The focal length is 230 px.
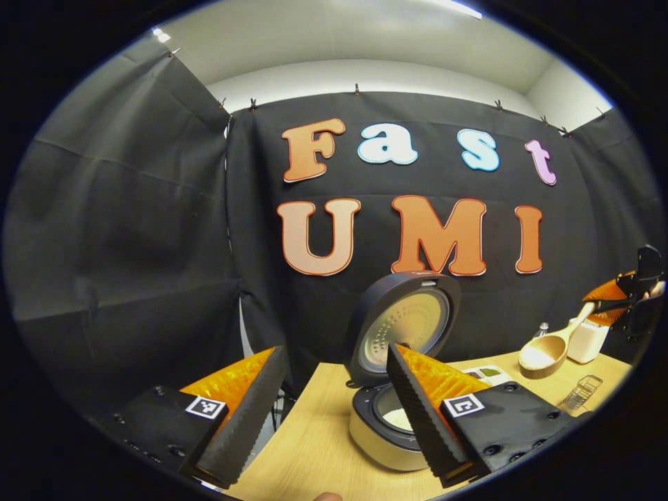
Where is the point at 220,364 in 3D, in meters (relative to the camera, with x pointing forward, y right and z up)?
(0.674, -0.441, -0.503)

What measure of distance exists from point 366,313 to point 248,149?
989 mm

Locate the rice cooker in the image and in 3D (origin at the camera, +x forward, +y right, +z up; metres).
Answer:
(387, 392), at (0.331, 0.103, -0.305)

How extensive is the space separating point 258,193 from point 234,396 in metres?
0.95

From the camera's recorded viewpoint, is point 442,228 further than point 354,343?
Yes

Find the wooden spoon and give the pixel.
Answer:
[552, 347]

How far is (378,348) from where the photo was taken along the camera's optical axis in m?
0.35

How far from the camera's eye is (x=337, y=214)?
2.627 feet

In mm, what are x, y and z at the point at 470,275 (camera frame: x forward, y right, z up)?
(700, 501, -104)

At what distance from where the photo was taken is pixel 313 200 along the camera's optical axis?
82.6 cm

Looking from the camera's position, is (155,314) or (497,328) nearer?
(155,314)

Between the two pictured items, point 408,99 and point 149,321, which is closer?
point 149,321

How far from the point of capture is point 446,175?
726 mm

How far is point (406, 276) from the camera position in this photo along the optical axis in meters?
0.32

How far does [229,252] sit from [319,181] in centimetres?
50.9

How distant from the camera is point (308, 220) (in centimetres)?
83.2

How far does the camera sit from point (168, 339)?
17.73 inches

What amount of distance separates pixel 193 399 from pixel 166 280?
0.61 meters

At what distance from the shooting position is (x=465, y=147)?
2.332ft
